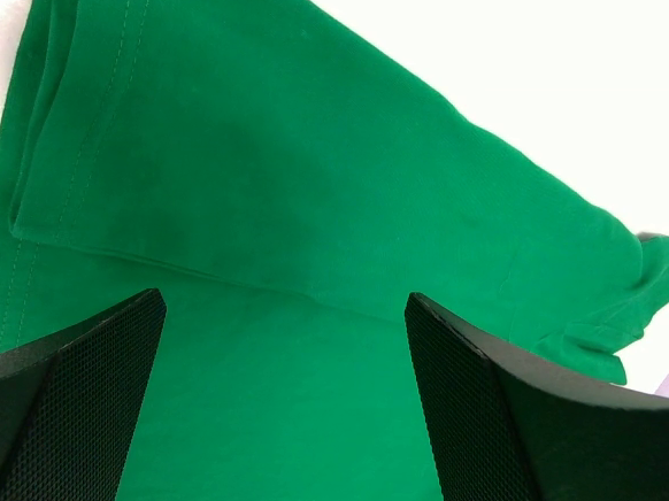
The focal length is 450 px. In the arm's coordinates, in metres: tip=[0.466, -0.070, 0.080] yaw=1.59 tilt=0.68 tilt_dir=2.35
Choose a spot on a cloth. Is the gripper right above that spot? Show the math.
Cloth: pixel (210, 145)
Going straight down, the gripper lands at: (214, 231)
Error right in the picture ~ 0.002 m
Error up in the picture ~ 0.039 m
Picture right, in the arm's axes = (cos(yaw), sin(yaw)) = (cos(1.59), sin(1.59)) = (-0.019, 1.000)
Picture up, in the arm's axes = (-sin(yaw), cos(yaw)) = (-1.000, -0.019)
Move = error right * picture right + error up * picture up = 0.002 * (-0.019, 1.000) + 0.039 * (-1.000, -0.019) = (-0.039, 0.001) m
New position = tip + move = (0.466, -0.070) + (-0.039, 0.001) = (0.427, -0.069) m
Length of the move = sqrt((-0.039)**2 + 0.001**2) = 0.039 m
Lined up (within 0.02 m)? 0.039 >= 0.02, so no
